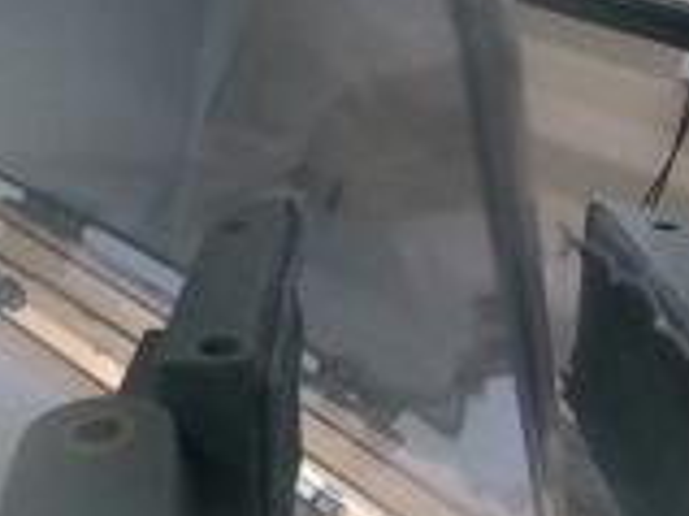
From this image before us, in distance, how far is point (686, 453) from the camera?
76 millimetres

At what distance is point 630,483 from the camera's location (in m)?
0.09

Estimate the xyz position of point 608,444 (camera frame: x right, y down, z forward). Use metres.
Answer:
(0.026, 0.018, 0.092)

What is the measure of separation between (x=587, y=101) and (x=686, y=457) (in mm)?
1315

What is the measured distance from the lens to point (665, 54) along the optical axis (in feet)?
4.06

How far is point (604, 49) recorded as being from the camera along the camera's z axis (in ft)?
4.23

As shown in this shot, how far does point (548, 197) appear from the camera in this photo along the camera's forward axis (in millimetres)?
1418

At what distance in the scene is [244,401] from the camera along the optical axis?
7.3cm

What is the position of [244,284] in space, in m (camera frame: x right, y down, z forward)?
(-0.009, 0.002, 0.085)

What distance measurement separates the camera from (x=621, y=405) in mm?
89

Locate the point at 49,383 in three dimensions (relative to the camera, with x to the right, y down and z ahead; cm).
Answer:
(-7.0, 3.0, 22.7)

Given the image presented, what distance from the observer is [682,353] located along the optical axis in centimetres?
7.7

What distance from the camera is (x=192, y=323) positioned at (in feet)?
0.26
